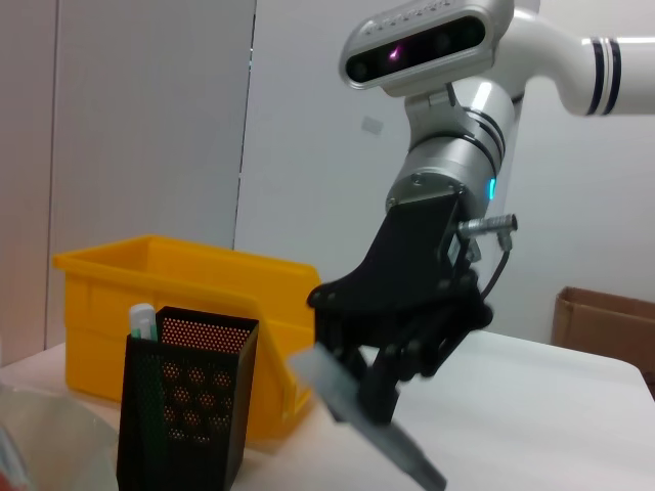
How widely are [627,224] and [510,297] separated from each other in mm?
582

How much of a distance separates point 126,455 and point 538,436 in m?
0.368

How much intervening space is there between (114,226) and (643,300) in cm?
262.1

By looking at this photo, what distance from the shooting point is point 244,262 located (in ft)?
1.984

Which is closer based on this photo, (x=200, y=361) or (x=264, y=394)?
(x=200, y=361)

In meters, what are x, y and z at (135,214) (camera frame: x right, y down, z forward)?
(-0.216, -0.040, 0.730)

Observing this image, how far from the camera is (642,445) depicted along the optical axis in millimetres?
580

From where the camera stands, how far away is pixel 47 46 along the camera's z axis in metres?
0.563

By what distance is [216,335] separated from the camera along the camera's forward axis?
454mm

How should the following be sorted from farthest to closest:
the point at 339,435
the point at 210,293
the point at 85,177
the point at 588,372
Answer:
1. the point at 588,372
2. the point at 85,177
3. the point at 339,435
4. the point at 210,293

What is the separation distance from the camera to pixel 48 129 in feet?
1.904

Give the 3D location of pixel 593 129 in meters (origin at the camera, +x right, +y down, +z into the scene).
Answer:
(1.156, -0.506, 2.670)

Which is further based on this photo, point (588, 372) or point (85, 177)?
point (588, 372)

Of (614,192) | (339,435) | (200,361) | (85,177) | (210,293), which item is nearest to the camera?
(200,361)

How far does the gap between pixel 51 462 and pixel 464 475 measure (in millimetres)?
299

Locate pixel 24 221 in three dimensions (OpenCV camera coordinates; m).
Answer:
(-0.269, -0.024, 0.571)

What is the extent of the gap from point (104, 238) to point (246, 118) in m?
0.359

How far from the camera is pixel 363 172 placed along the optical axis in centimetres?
93.4

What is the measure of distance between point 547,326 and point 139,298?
2647 mm

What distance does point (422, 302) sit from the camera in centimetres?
31.4

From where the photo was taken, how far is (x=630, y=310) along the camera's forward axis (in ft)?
9.048

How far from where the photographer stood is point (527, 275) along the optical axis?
284.0cm
